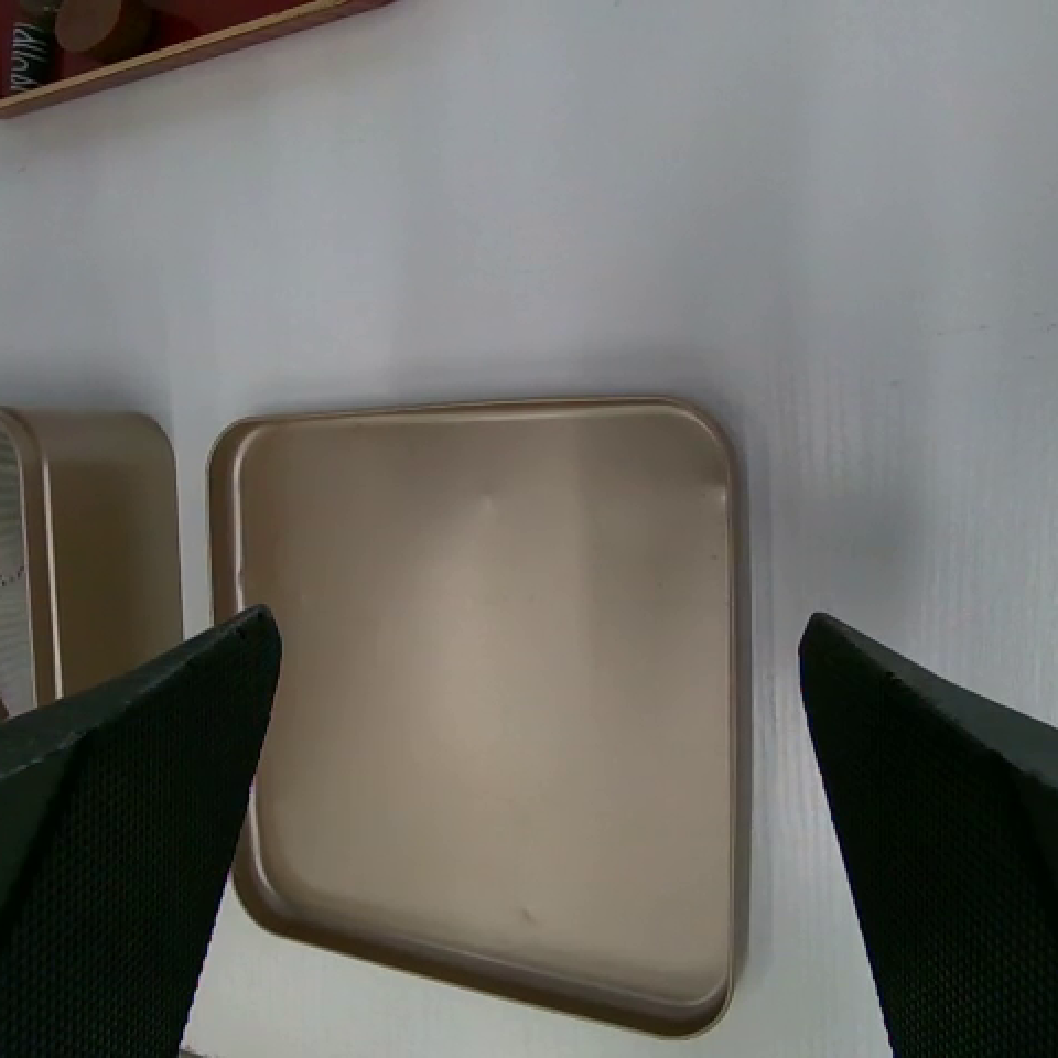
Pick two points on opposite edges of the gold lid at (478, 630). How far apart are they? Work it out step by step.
Physical span: about 19.2 cm
Endpoints: (471, 404), (491, 993)
Span in the image = sqrt((491 - 471)^2 + (993 - 404)^2) = 589 px
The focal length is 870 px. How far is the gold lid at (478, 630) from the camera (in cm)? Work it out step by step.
Distance from the camera = focal length * physical span / span in the image = 870 * 19.2 / 589 = 28.4 cm
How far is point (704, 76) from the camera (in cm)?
23.4
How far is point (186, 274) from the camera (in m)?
0.314
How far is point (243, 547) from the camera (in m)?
0.313
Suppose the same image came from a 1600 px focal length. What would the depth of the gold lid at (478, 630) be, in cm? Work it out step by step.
Distance from the camera = focal length * physical span / span in the image = 1600 * 19.2 / 589 = 52.2 cm
